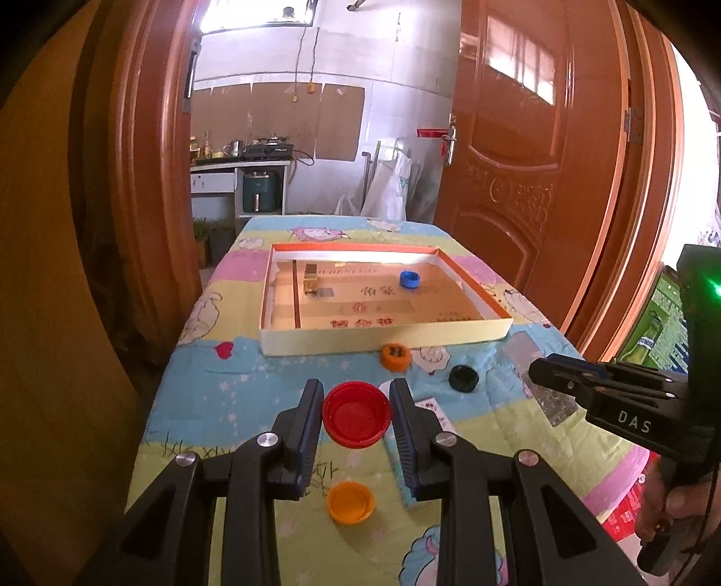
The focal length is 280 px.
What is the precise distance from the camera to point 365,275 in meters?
0.42

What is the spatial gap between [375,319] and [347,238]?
0.996 ft

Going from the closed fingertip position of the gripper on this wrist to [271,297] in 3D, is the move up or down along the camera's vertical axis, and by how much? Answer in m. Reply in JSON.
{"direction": "up", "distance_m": 0.057}

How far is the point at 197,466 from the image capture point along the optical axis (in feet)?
0.19

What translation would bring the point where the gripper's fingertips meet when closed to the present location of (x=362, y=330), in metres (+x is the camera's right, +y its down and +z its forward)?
(0.005, -0.020, 0.138)

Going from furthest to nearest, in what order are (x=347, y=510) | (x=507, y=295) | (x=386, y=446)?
(x=507, y=295) → (x=386, y=446) → (x=347, y=510)

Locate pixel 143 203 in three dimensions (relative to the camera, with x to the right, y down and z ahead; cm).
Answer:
(-20.2, -10.5, 18.6)

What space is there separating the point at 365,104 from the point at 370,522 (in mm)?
2438

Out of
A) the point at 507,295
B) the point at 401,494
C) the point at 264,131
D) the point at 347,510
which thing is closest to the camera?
the point at 347,510

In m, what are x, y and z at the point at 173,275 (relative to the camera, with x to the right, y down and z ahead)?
(-0.213, -0.046, 0.266)

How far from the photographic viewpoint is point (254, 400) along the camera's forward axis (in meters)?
0.21

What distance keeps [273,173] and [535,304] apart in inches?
66.30

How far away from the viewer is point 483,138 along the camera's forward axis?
0.81m

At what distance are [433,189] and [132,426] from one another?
1.86m

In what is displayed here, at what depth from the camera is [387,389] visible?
233mm

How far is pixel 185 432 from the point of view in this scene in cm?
17.3

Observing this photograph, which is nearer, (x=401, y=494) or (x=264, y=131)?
(x=401, y=494)

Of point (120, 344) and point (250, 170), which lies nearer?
point (120, 344)

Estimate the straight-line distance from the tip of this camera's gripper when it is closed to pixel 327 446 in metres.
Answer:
0.09

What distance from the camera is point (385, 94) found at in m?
1.72

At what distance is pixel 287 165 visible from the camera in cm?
151.0

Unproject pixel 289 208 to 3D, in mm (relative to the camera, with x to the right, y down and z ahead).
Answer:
(-551, -858, 2059)

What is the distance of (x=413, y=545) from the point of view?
0.13 m

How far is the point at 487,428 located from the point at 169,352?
0.33 meters

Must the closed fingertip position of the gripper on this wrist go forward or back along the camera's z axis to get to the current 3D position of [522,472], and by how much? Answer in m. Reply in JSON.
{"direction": "back", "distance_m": 0.077}

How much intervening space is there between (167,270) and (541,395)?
37.4cm

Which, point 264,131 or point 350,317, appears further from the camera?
point 264,131
